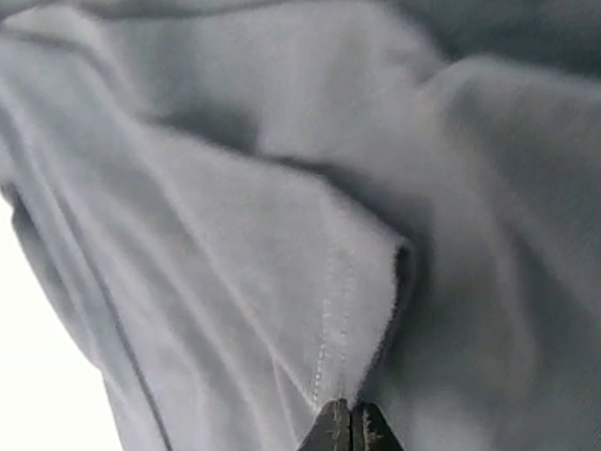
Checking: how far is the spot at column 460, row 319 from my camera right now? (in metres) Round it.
I'd estimate 0.13 m.
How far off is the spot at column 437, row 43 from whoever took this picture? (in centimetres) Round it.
The depth is 12 cm.
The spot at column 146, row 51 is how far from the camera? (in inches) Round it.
Around 7 in.
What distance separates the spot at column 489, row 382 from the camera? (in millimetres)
132 mm from the camera.
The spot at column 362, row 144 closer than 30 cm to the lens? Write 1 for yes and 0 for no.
1
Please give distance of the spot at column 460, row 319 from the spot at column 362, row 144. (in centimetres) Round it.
It comes to 4 cm.
